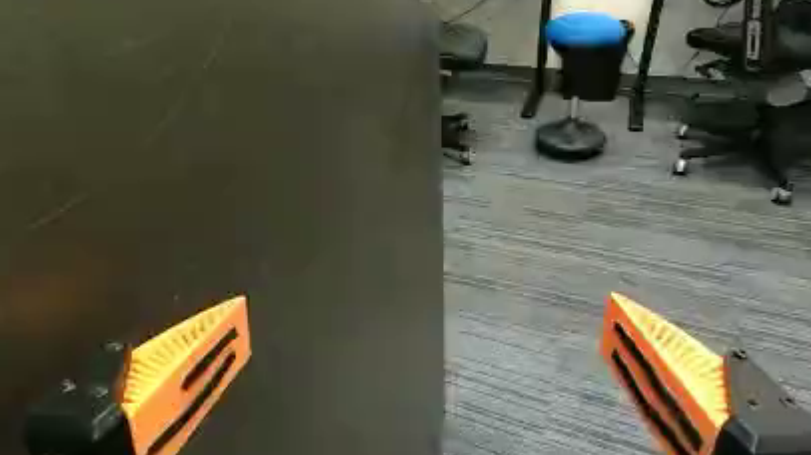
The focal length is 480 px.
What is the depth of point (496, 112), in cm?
262.7
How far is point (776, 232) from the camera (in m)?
1.640
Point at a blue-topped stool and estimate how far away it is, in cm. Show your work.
Position in the image: (588, 40)
Opposite edges: (575, 158), (592, 12)
Apparent size = √((592 - 575)² + (158 - 12)²) = 147 px
Physical size ≈ 60.1 cm
Depth = focal length × physical size / apparent size = 480 × 60.1 / 147 = 196.2 cm
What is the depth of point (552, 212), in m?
1.810
